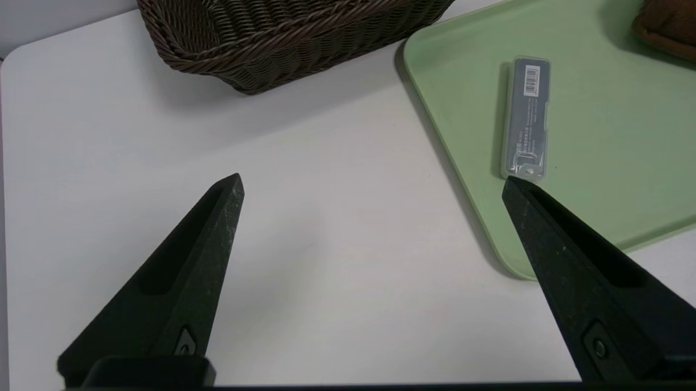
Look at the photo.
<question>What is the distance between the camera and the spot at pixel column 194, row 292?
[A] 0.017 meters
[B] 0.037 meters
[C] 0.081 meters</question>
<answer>C</answer>
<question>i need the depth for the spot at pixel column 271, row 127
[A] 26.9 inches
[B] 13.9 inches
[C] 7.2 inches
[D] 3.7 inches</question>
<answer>B</answer>
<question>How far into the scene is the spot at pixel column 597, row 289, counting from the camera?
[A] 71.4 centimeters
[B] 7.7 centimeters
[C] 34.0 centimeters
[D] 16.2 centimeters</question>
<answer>B</answer>
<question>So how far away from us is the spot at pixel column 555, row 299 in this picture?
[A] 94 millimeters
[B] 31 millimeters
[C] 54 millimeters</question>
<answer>A</answer>
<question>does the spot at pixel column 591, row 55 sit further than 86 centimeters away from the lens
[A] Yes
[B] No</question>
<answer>B</answer>
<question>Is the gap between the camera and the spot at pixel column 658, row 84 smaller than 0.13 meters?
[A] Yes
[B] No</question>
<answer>B</answer>
